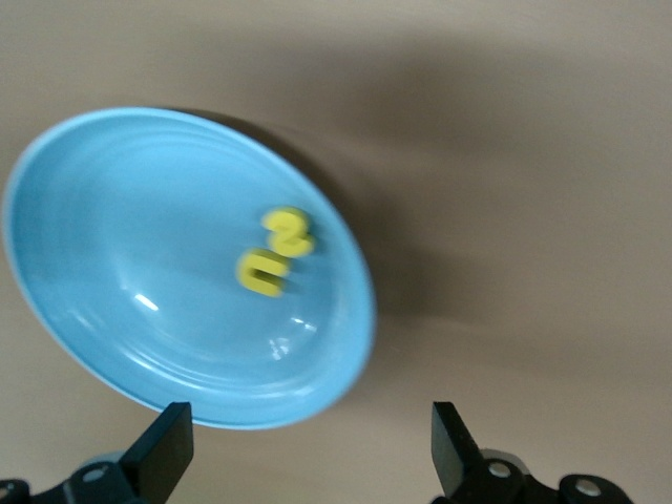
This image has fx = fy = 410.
Seen from the camera, the point at (489,450) lies at a depth of 11 inches.
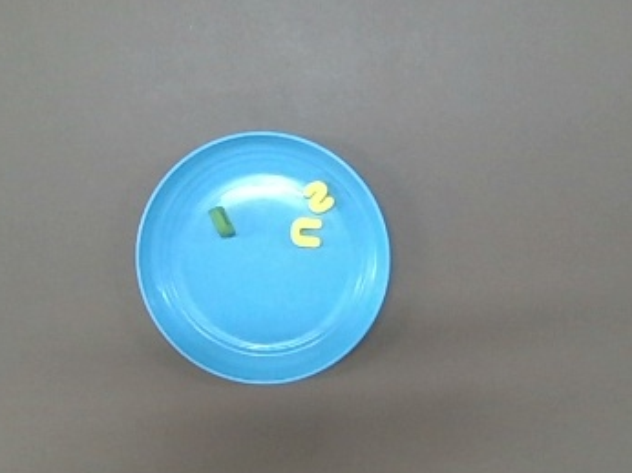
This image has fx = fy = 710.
Seen from the camera, the blue plate at (262,322) lies at a depth of 22 inches.
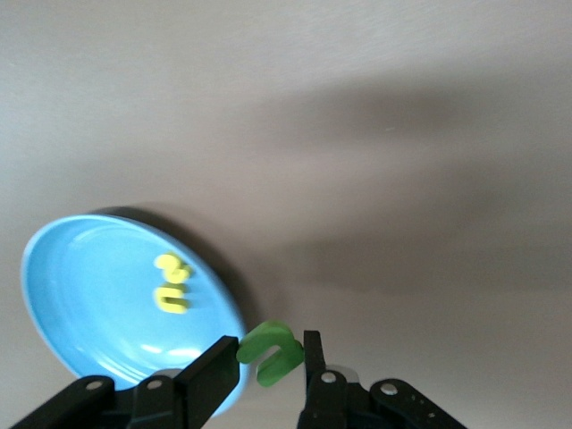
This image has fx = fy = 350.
Seen from the camera, the point at (465,27) lies at a depth of 6 inches.
